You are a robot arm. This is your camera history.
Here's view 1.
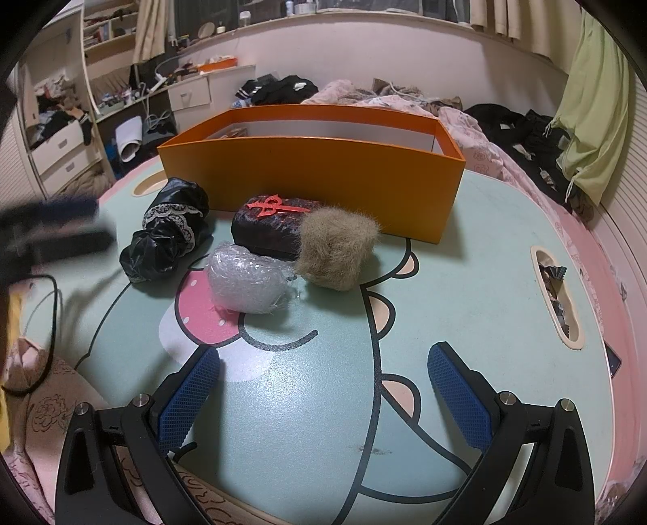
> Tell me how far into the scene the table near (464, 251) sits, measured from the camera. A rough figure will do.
19 cm
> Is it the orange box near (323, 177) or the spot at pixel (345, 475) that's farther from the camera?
the orange box near (323, 177)
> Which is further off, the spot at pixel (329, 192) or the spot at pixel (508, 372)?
the spot at pixel (329, 192)
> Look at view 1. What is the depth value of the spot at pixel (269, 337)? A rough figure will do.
14 cm
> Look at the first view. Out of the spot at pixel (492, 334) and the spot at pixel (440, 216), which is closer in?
the spot at pixel (492, 334)
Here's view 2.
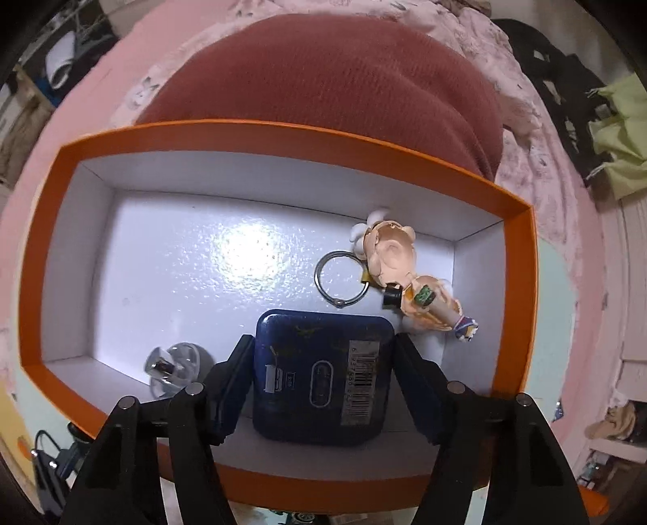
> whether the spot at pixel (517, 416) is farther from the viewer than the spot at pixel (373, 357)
no
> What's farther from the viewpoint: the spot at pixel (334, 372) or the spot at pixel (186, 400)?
the spot at pixel (334, 372)
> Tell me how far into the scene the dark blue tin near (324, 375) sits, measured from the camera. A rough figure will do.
10 cm
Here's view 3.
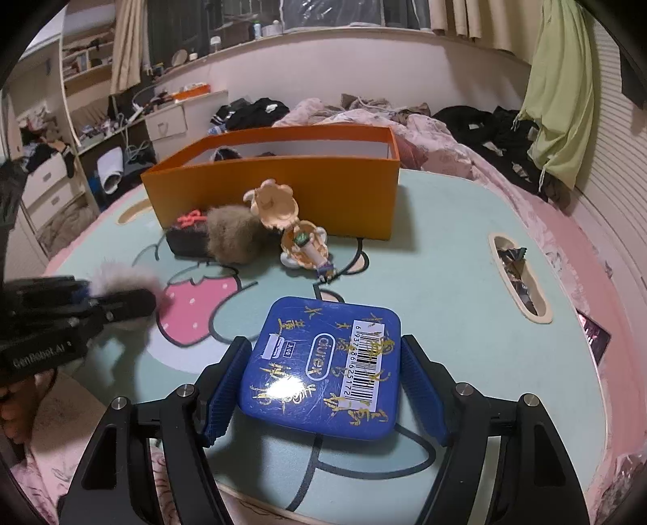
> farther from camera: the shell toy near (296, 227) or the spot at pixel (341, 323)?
the shell toy near (296, 227)
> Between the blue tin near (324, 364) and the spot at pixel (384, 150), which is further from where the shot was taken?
the spot at pixel (384, 150)
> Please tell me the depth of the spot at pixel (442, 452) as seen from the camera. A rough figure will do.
9 cm
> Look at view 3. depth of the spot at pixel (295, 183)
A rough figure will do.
17 cm
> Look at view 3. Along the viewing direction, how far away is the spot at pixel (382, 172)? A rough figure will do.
16 cm
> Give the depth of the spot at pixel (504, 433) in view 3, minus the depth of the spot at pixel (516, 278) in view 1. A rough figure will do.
-12 cm
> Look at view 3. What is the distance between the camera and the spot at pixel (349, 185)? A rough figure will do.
17 cm
